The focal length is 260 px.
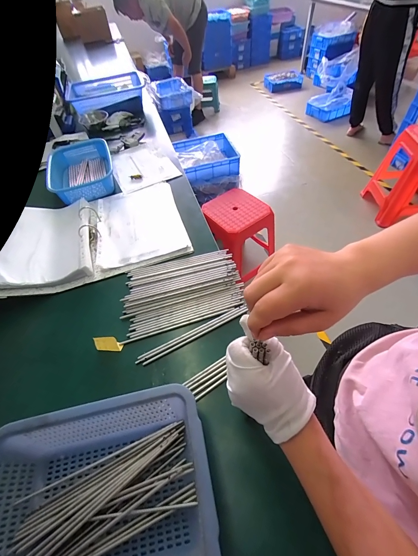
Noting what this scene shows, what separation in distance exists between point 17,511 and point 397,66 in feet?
8.543

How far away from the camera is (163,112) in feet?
6.495

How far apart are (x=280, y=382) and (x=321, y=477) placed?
0.086 m

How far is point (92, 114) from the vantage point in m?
1.058

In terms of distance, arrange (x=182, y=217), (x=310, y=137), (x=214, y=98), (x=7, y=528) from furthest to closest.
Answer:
1. (x=214, y=98)
2. (x=310, y=137)
3. (x=182, y=217)
4. (x=7, y=528)

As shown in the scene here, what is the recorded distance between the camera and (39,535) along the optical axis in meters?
0.357

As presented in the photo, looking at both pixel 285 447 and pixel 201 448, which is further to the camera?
pixel 201 448

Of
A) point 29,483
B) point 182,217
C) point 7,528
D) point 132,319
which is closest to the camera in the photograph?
point 7,528

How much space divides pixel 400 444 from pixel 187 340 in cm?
36.4

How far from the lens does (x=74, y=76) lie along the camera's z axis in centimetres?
219.1

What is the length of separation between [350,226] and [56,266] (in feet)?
5.412

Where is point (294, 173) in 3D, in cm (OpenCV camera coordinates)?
(61.5, -75.1, 187.9)

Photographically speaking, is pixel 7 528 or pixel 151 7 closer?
pixel 7 528

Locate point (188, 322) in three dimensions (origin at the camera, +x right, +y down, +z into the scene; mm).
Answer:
(-43, 94, 549)

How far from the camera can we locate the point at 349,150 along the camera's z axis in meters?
2.045

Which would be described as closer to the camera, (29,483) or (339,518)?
(339,518)

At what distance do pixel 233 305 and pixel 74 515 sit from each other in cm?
41.6

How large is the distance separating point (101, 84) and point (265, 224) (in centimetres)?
97.1

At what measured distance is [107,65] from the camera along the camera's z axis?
6.060 ft

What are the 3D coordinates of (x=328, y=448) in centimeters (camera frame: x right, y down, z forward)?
(11.3, 16.1, 24.7)

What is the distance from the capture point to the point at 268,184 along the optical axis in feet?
6.719

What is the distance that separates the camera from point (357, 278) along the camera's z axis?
221 millimetres

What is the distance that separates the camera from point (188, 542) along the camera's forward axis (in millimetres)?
352
